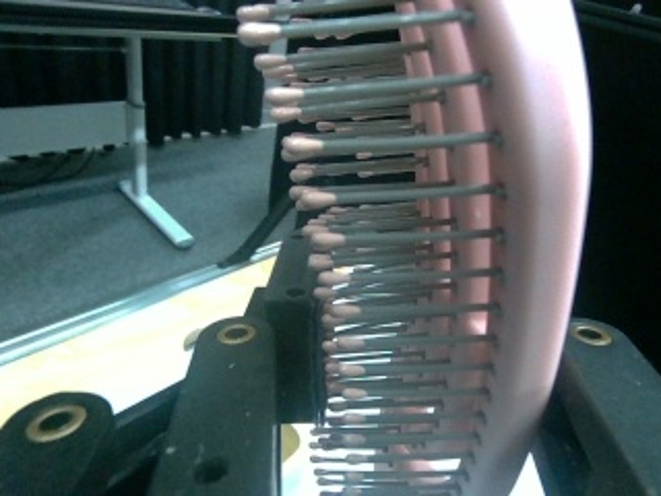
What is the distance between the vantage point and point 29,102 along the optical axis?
1568 mm

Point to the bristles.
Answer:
(393, 249)

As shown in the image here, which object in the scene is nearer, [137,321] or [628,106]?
[137,321]

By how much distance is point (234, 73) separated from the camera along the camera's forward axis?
90.31 inches

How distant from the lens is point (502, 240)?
6.1cm

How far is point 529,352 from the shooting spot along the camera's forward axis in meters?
0.064

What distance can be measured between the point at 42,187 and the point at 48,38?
0.542 metres

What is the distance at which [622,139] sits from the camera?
0.886 m

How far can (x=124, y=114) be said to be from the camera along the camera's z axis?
62.86 inches

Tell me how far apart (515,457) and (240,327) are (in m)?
0.051

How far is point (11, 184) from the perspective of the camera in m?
1.693

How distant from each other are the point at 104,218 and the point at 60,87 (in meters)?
0.483

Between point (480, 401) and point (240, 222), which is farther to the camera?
point (240, 222)

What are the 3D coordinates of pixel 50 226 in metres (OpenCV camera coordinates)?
(-0.955, -0.074, 1.545)

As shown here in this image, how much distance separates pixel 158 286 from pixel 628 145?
51.05 inches

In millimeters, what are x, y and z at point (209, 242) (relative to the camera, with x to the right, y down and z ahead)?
(-440, -19, 1647)

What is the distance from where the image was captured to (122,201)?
175.5 cm

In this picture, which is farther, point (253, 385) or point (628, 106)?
point (628, 106)
